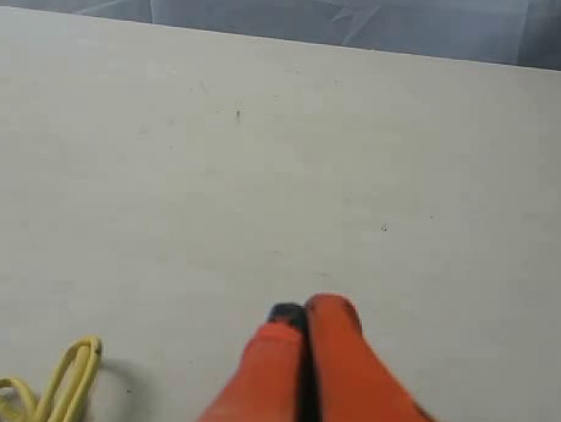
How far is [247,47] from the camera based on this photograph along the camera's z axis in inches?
25.25

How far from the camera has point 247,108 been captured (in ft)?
1.754

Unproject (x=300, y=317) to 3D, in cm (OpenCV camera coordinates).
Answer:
(0.4, 2.0, 11.2)

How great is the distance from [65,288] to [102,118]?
0.637 ft

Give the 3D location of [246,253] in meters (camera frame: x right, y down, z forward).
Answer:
(-0.022, 0.027, 0.385)

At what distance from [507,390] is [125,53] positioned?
0.471 meters

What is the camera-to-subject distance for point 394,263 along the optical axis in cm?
38.8

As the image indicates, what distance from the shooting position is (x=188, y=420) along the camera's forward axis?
293 millimetres

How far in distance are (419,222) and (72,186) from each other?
24.5 centimetres

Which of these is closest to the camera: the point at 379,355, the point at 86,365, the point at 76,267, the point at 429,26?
the point at 86,365

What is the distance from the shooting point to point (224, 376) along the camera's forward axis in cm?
31.3

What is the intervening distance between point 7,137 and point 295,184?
0.222 metres

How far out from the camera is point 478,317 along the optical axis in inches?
14.09

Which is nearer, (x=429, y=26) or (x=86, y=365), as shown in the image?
(x=86, y=365)

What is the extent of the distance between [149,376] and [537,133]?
0.408 m

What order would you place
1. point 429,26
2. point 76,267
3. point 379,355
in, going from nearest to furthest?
1. point 379,355
2. point 76,267
3. point 429,26

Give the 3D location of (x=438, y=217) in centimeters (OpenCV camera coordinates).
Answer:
(11.4, 0.4, 43.1)

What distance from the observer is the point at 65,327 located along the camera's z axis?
0.330m

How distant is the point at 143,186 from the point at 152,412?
0.182 metres

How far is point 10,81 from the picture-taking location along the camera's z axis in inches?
21.21

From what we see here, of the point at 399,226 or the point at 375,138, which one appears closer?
the point at 399,226

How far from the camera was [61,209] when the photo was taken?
1.330 feet
